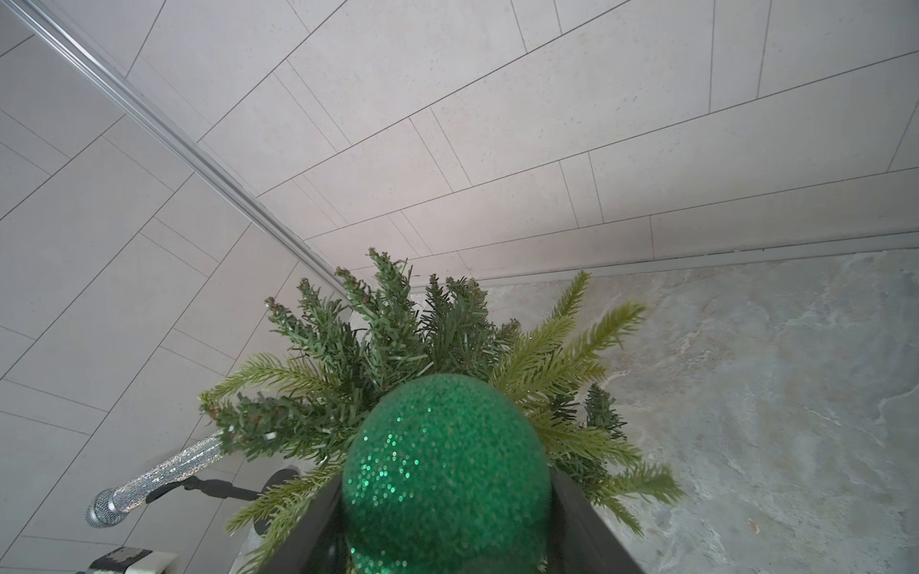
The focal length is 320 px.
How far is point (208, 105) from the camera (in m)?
0.54
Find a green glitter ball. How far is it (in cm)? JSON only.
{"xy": [445, 481], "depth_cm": 7.0}
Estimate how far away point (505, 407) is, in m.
0.08
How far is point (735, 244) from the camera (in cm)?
45.5
